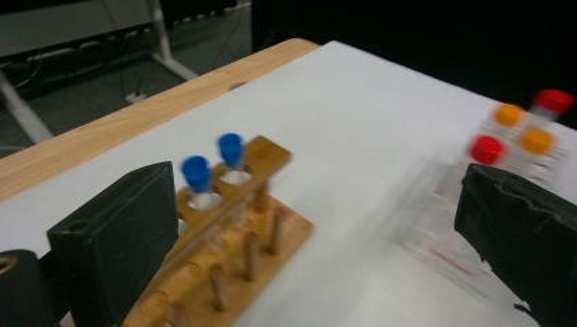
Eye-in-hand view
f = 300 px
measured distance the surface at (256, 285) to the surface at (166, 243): 165 millimetres.
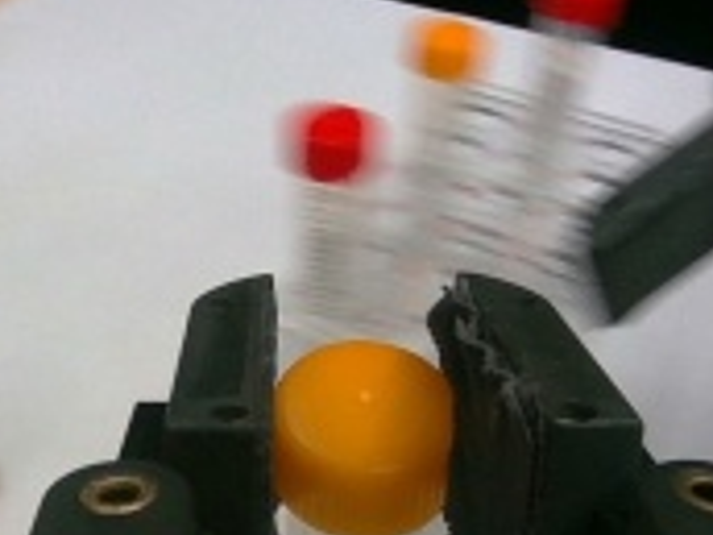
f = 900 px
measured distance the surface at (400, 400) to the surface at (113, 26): 492 millimetres.
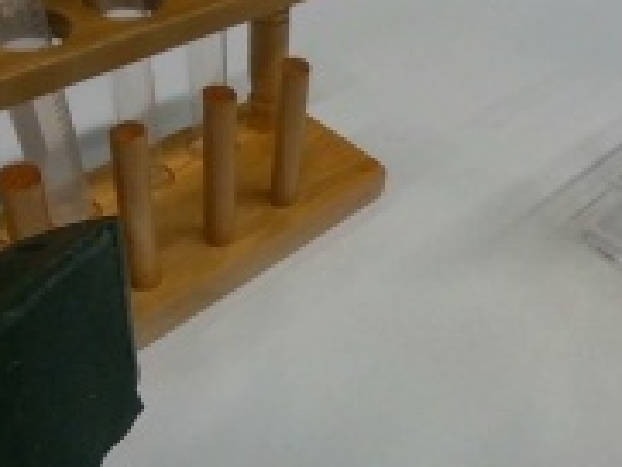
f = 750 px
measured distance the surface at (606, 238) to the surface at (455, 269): 64 millimetres.
